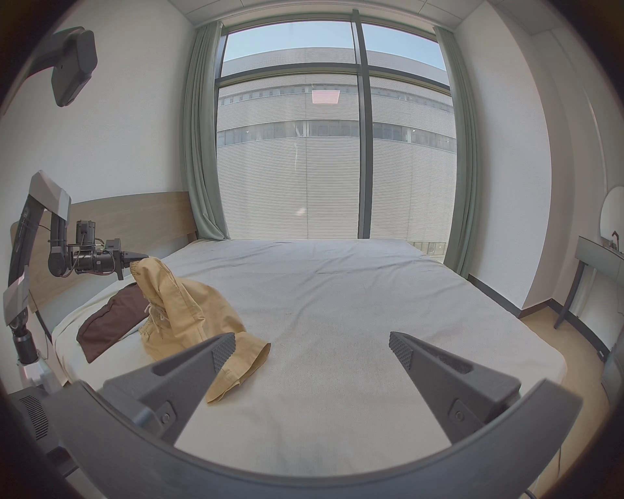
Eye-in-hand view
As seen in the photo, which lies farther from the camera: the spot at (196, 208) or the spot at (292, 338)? The spot at (196, 208)
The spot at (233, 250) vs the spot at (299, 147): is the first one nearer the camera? Yes
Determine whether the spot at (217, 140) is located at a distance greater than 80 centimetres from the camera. Yes
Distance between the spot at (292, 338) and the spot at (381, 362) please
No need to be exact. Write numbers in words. Twenty-four centimetres
